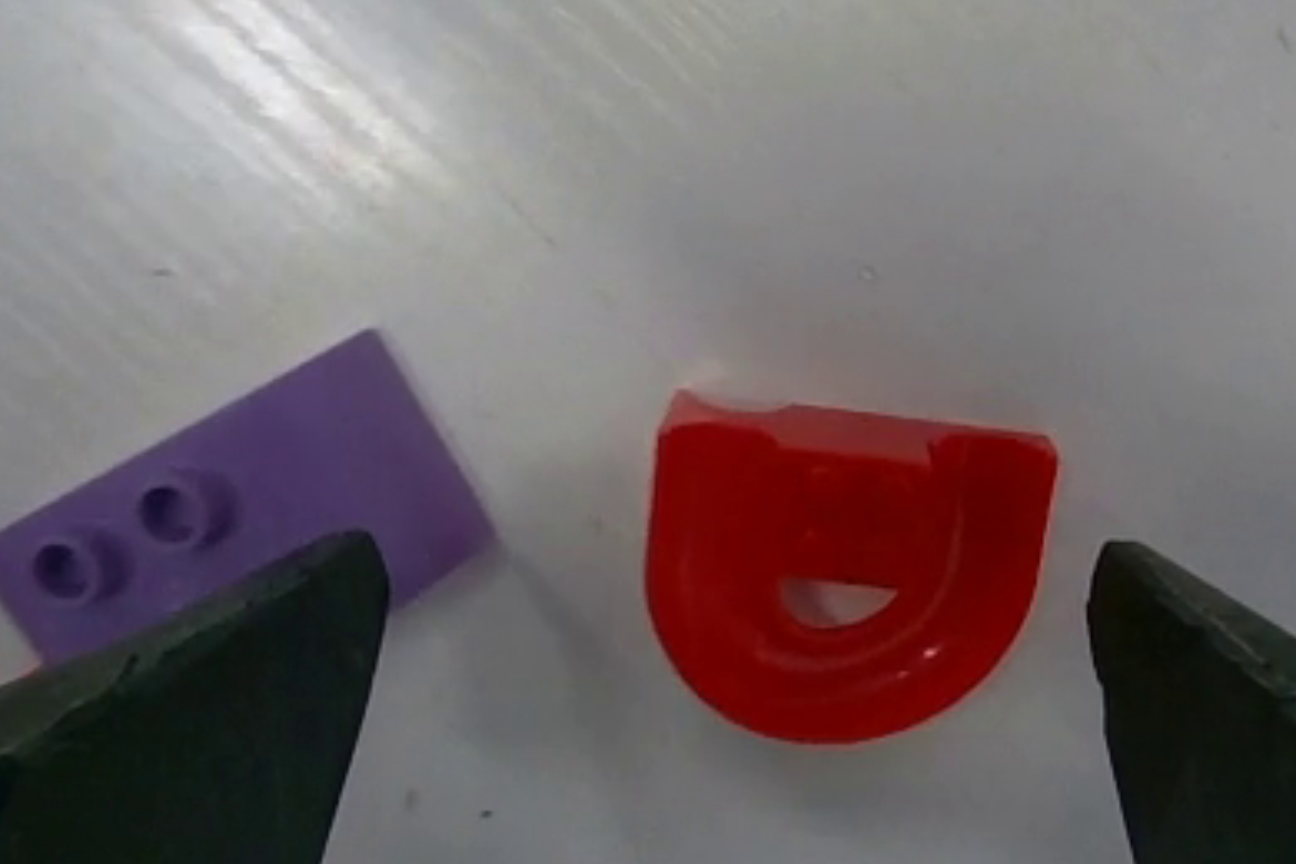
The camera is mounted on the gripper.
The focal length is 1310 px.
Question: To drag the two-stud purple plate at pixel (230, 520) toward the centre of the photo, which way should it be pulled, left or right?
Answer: right

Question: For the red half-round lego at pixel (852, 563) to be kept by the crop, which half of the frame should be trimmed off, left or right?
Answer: left

